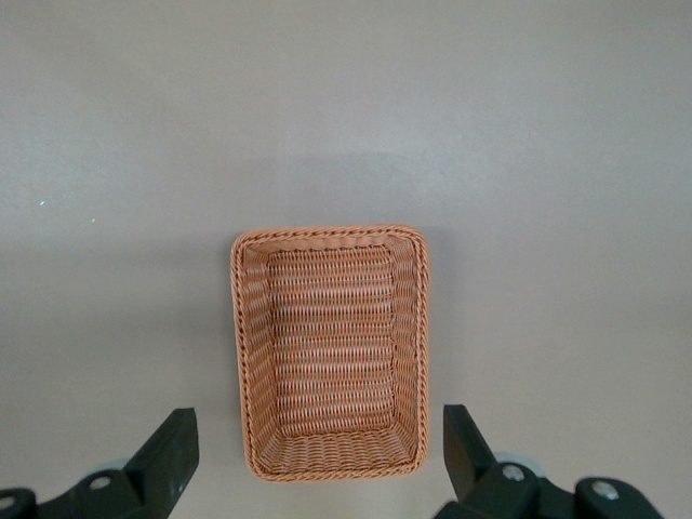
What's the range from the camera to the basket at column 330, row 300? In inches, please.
It's about 22.7 inches away.
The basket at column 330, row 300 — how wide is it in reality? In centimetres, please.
About 24.1 centimetres.
